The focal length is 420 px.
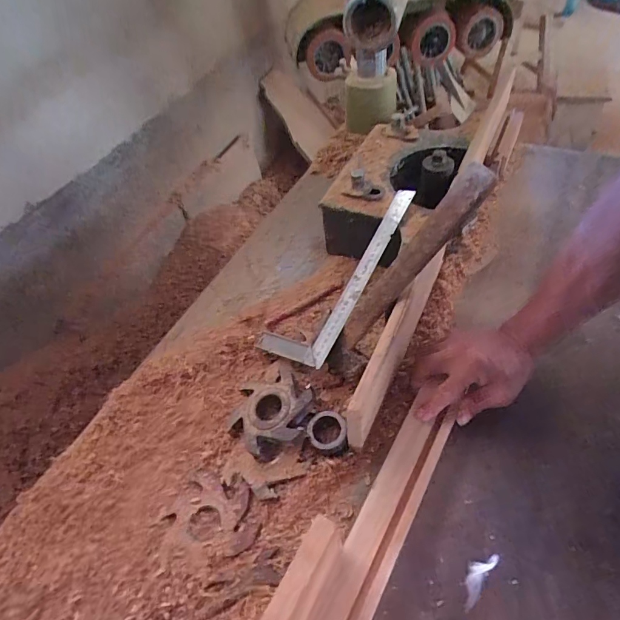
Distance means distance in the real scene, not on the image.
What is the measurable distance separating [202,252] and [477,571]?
1165mm

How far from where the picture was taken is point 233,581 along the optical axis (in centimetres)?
43.6

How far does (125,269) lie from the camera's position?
4.064 feet

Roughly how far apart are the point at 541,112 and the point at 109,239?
1.886m

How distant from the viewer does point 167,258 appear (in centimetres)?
132.5

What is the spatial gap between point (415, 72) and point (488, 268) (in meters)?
1.413

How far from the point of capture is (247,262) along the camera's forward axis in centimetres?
73.4

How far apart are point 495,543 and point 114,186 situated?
1135 millimetres

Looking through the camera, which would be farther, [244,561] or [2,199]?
[2,199]

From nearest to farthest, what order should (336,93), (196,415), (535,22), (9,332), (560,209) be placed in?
(196,415)
(560,209)
(9,332)
(336,93)
(535,22)

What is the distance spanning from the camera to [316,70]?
105.1cm

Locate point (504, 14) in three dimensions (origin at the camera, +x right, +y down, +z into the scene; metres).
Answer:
(0.490, -0.744, 1.068)

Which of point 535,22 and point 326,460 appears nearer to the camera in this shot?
point 326,460

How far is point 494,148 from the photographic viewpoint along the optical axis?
2.641 feet

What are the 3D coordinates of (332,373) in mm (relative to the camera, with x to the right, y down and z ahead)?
(29, 84, 558)

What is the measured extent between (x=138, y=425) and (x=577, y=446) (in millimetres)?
546

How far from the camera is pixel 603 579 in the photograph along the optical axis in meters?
0.411

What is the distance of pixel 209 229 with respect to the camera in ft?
4.505

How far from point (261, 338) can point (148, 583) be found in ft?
1.025

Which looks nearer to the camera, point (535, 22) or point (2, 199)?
point (2, 199)

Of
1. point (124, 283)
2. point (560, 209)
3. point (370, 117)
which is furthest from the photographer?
point (124, 283)

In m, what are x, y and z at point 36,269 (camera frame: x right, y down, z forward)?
(-0.666, -0.100, 1.030)

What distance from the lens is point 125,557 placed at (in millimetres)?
464
